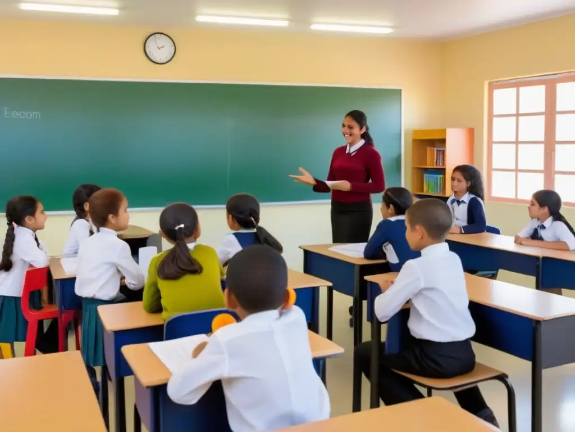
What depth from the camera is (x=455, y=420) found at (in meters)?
1.40

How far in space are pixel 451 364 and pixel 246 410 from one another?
113 cm

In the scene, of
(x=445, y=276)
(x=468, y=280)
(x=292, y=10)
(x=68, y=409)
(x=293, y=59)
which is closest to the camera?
(x=68, y=409)

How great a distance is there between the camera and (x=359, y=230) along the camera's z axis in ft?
14.5

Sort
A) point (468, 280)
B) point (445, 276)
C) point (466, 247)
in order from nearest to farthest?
point (445, 276) → point (468, 280) → point (466, 247)

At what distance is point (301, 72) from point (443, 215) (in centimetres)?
443

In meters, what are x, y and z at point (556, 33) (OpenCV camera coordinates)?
(2.61, -1.77, 5.75)

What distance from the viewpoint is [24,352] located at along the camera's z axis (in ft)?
11.1

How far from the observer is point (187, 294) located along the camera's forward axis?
236 centimetres

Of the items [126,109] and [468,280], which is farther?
[126,109]

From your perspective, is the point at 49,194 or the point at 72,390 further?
the point at 49,194

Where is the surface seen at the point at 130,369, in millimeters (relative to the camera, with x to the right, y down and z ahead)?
(-584, 572, 2207)

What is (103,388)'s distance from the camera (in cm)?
268

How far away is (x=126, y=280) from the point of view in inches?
116

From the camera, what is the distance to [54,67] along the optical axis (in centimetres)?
563

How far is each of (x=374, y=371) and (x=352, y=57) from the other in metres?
4.88

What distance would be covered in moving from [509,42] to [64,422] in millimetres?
6121

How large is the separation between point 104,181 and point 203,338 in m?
4.28

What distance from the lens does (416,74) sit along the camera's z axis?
282 inches

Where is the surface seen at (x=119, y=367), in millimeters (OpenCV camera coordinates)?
(-638, 574, 2256)

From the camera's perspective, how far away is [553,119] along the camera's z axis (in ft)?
19.5

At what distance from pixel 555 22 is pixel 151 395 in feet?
18.1

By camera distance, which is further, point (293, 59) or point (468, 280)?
point (293, 59)
